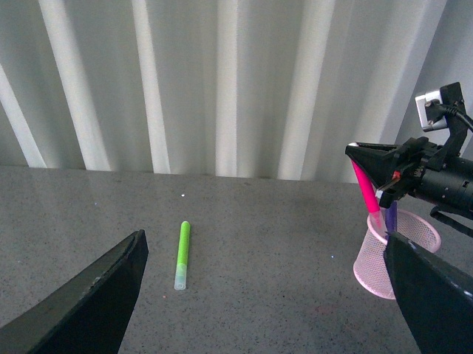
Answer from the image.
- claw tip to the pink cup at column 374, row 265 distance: 36.1cm
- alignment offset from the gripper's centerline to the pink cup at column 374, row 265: right: 18.0cm, then down: 23.1cm
